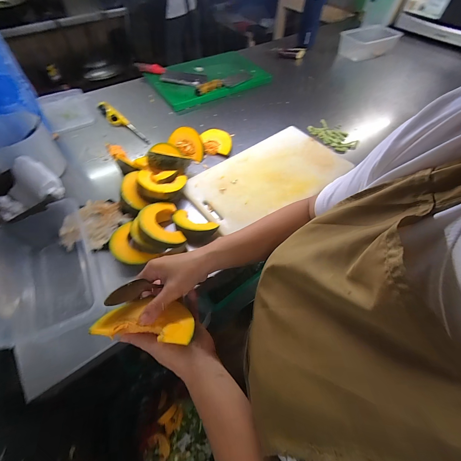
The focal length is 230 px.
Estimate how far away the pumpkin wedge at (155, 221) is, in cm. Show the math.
Endpoints: (152, 204), (166, 248)
Real size ≈ 10.4 cm
Size in pixels = sqrt((166 - 152)^2 + (248 - 204)^2) = 46 px
Distance from the camera = focal length * real size / size in pixels = 230 * 10.4 / 46 = 52.0 cm
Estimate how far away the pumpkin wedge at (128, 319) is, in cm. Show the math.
Endpoints: (92, 325), (193, 336)
Real size ≈ 13.5 cm
Size in pixels = sqrt((193 - 92)^2 + (336 - 325)^2) = 102 px
Distance from the camera = focal length * real size / size in pixels = 230 * 13.5 / 102 = 30.4 cm
